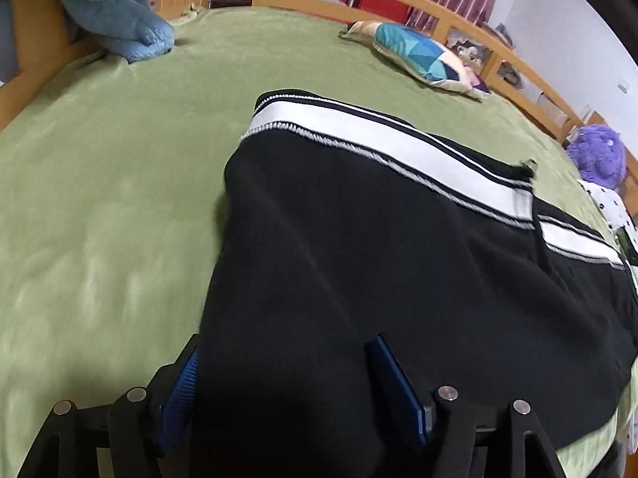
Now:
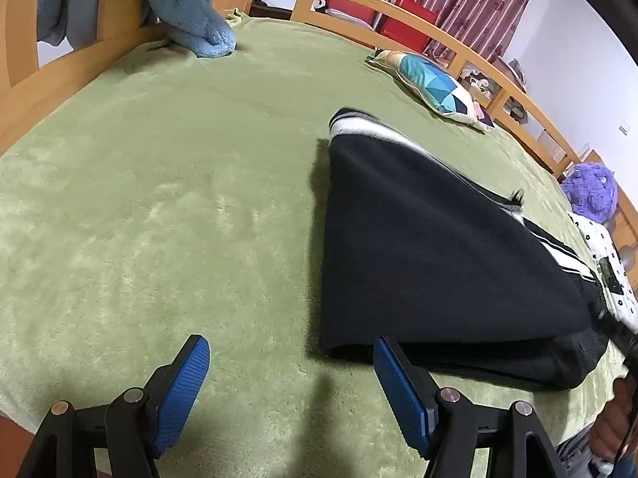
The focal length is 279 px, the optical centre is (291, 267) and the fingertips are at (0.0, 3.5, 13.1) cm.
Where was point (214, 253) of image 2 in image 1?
[72, 355]
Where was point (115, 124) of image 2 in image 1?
[13, 173]
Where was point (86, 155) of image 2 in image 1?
out of view
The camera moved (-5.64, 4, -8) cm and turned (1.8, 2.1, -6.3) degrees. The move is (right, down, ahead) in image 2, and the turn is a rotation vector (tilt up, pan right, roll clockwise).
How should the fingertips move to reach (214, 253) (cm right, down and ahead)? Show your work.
Same point in image 1: (72, 355)
Lens distortion: too large to triangulate
Depth by eye ≈ 16.5 cm
Right of the camera ≈ -4.7 cm
Down from the camera ≈ -0.9 cm
From the fingertips = (right, down, depth) - fingertips = (-4.7, -0.9, 16.5) - (0.0, 3.5, 13.1) = (-4.7, -4.4, 3.4) cm
Between the fingers? no
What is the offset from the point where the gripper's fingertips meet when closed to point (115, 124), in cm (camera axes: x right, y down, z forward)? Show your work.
Same point in image 1: (13, 173)
Lens distortion: too large to triangulate
Depth by eye ≈ 20.7 cm
Right of the camera ≈ -17.4 cm
Down from the camera ≈ -14.2 cm
From the fingertips = (right, down, depth) - fingertips = (-17.4, -14.2, 20.7) - (0.0, 3.5, 13.1) = (-17.4, -17.7, 7.6) cm
Between the fingers? no
